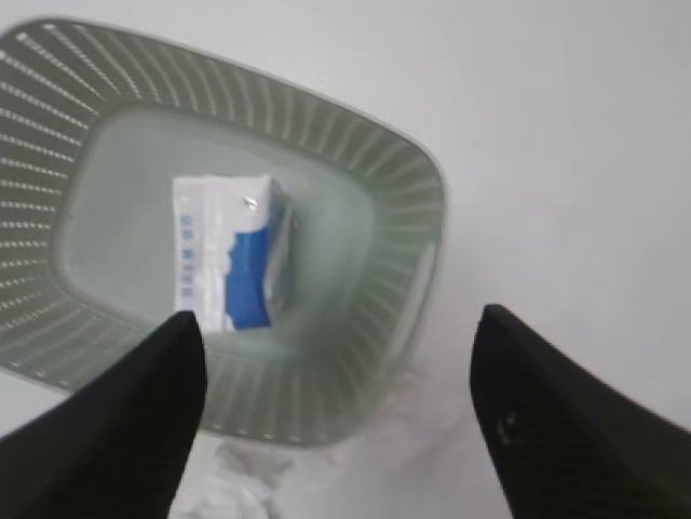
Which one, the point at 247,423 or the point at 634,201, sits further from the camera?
the point at 634,201

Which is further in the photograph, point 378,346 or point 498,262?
point 498,262

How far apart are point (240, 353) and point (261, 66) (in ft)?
0.55

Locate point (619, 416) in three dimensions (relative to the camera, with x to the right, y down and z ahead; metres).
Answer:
(0.039, 0.026, 0.077)

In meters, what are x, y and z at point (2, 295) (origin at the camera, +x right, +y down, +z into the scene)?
(-0.170, 0.027, 0.263)

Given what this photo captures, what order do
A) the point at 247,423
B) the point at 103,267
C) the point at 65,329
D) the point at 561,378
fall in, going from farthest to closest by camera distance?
1. the point at 103,267
2. the point at 65,329
3. the point at 247,423
4. the point at 561,378

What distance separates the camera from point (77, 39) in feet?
0.78

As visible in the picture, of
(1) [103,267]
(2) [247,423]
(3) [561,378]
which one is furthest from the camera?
(1) [103,267]

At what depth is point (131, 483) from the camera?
0.267 feet

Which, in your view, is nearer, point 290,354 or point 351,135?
point 351,135

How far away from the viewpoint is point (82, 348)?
10.36 inches

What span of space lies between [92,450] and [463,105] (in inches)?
11.14

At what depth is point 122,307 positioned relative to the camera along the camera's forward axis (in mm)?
307

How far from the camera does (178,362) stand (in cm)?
10.2

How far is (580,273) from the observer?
1.032ft

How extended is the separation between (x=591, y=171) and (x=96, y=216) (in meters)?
0.29

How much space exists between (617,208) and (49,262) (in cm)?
32.8

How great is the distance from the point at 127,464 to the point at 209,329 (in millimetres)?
123

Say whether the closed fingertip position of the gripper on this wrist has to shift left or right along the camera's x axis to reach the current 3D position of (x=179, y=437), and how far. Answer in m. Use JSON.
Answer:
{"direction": "left", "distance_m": 0.032}

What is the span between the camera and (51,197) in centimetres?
29.3

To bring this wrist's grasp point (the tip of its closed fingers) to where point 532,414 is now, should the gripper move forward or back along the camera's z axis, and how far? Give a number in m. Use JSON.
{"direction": "back", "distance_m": 0.030}

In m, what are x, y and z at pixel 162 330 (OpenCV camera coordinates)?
(-0.037, 0.018, 0.105)

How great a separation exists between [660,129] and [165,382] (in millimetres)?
320

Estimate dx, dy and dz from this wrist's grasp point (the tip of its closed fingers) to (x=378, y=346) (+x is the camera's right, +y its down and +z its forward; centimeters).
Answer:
(1.6, 2.6, 13.6)

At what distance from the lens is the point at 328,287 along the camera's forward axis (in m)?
0.31

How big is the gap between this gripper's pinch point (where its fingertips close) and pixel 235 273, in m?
0.09

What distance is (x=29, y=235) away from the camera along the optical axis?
287 mm
